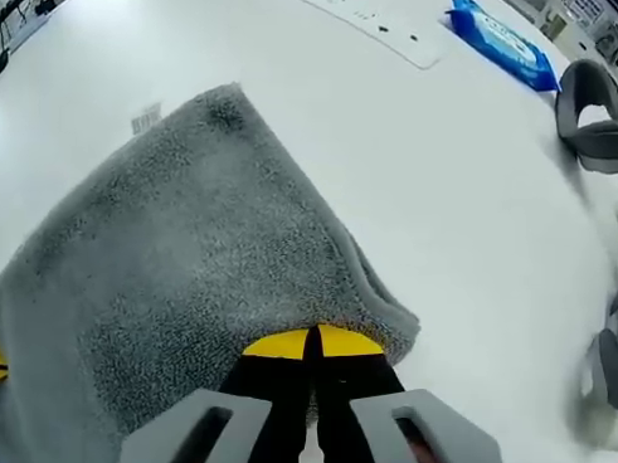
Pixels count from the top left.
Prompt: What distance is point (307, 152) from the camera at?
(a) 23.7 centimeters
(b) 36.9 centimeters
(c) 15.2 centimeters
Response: c

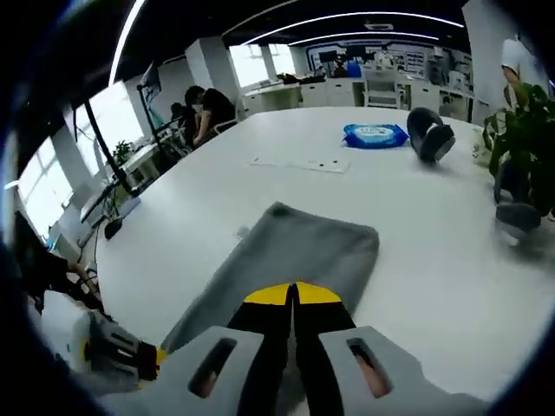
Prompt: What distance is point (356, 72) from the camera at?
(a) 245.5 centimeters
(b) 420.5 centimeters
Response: a

